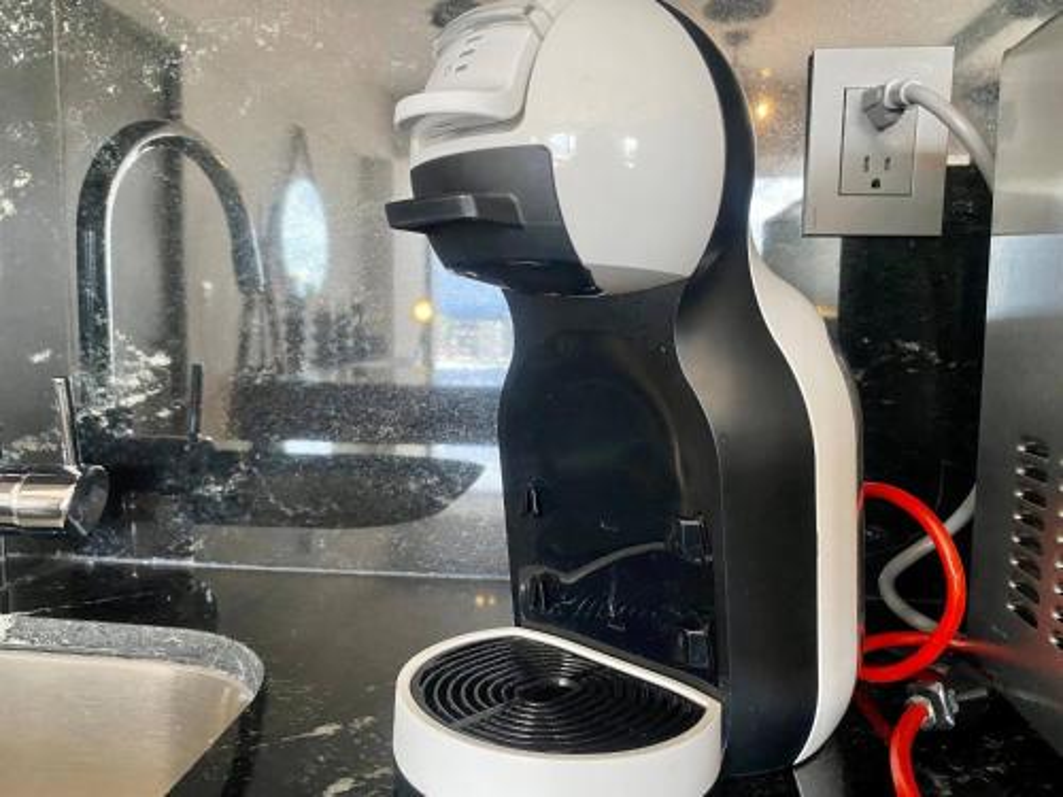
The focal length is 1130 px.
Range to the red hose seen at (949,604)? Approx. 25.1 in
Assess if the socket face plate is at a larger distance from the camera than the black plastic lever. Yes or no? Yes
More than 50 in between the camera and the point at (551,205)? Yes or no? No
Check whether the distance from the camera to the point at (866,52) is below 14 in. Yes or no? No
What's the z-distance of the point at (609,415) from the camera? Approx. 24.3 in
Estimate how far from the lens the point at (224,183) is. Approx. 34.1 in
